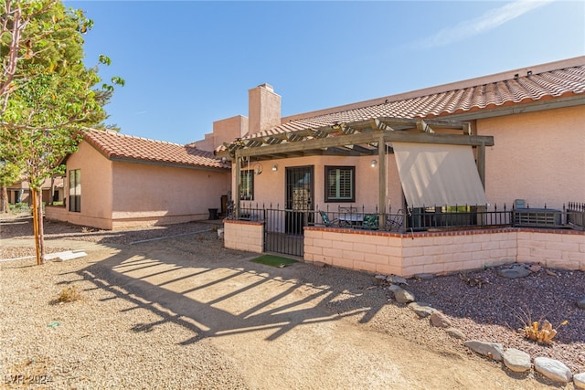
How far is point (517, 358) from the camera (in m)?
3.141
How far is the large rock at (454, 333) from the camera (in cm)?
378.6
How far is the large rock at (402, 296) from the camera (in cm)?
484.4
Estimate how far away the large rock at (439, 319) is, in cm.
407.8
